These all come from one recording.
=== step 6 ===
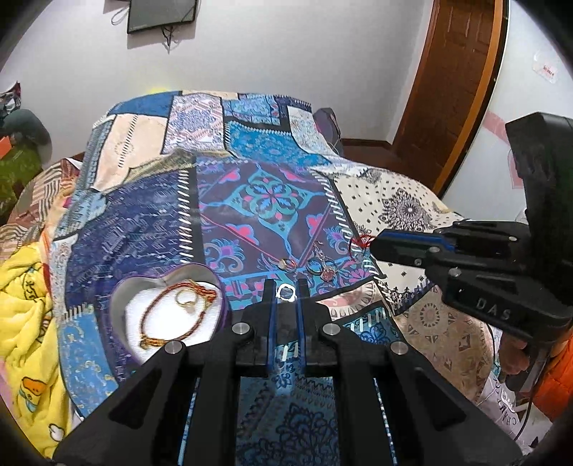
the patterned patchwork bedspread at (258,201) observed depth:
26.9 centimeters.
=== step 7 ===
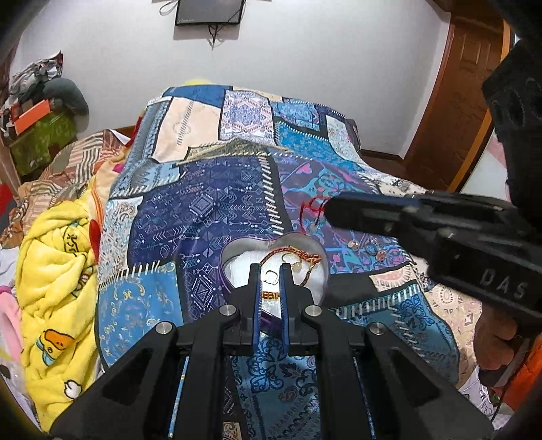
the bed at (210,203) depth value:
24.3 centimeters.
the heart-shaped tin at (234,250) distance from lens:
18.5 centimeters.
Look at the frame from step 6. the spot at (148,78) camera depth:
86.8 centimeters.
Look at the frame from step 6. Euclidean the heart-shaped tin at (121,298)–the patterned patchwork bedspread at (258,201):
18.9 centimeters.
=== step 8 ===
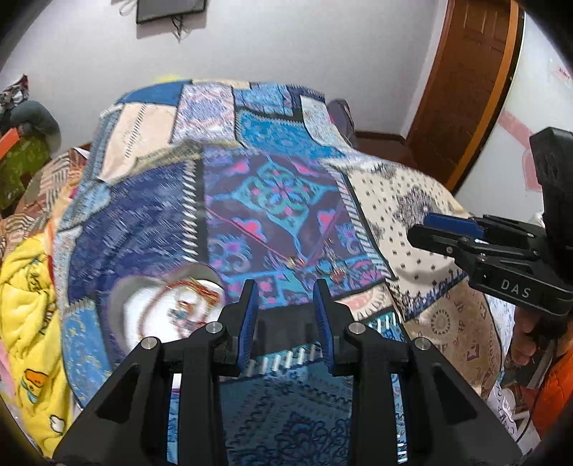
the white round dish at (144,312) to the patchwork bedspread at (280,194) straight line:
19.2 centimeters.
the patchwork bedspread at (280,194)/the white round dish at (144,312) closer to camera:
The white round dish.
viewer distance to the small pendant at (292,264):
21.7 centimeters.
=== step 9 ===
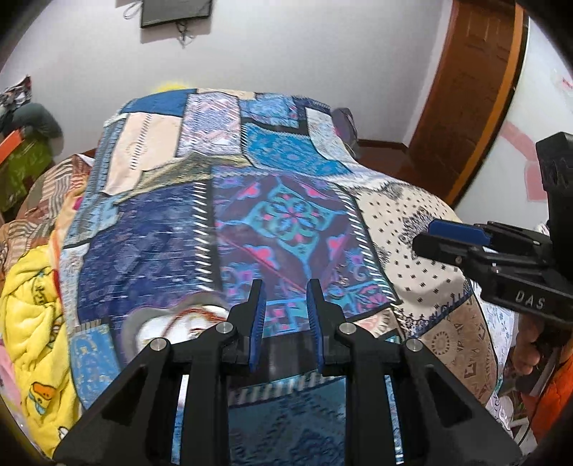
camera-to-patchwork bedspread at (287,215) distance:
26.7 centimeters.
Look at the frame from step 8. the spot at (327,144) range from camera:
58.7 centimeters.
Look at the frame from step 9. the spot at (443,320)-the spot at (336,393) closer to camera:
The spot at (336,393).
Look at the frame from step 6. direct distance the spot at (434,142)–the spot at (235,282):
199.0 centimeters.
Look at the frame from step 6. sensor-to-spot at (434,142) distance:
146.7 centimeters.
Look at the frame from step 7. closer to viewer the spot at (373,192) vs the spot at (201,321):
The spot at (201,321).
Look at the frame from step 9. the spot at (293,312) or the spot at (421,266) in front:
The spot at (293,312).
